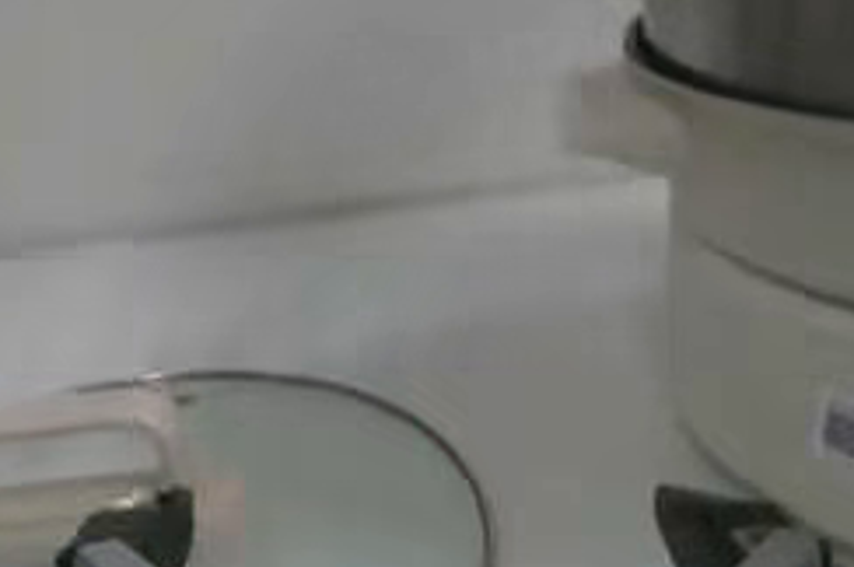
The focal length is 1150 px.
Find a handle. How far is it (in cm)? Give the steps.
Pixel: (19, 505)
Edge pixels: (31, 401), (57, 524)
Size in the image = √((57 − 31)² + (524 − 401)²) = 126 px
Real size ≈ 4.4 cm
Distance from the camera = focal length × real size ÷ size in the image = 1150 × 4.4 ÷ 126 = 40.2 cm
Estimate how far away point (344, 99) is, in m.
0.705
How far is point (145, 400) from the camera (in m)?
0.385
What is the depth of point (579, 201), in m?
0.696
